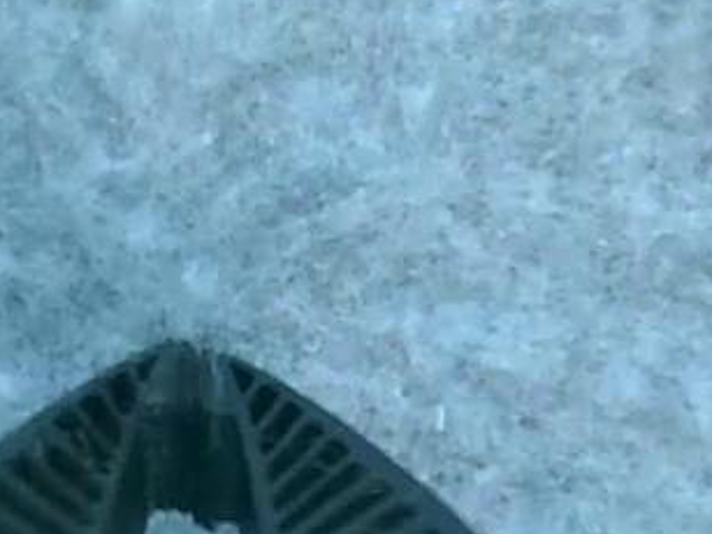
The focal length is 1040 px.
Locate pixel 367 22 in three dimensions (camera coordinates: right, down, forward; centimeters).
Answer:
(0.2, -3.3, 14.0)

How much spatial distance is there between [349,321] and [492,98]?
0.115 feet

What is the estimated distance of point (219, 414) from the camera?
0.378ft

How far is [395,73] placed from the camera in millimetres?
139

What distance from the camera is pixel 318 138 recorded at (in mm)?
138

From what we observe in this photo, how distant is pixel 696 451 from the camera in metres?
0.137

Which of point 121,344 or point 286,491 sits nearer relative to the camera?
point 286,491

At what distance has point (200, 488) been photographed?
118mm

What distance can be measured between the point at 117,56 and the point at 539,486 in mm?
78

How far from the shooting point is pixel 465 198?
0.138 meters

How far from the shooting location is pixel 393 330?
13.7 centimetres

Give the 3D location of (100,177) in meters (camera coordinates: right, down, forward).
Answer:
(-0.034, -0.012, 0.138)

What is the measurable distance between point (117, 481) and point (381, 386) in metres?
0.044

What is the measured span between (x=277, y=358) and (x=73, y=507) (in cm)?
4.3

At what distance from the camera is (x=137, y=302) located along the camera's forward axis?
136 mm

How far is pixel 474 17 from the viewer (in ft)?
0.459

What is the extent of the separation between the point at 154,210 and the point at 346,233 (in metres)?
0.026

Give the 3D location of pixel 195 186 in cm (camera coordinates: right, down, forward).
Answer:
(-2.1, -1.1, 13.8)

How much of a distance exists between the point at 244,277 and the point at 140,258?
0.56 inches

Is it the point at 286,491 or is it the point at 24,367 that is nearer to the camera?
the point at 286,491

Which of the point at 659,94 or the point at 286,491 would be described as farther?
the point at 659,94
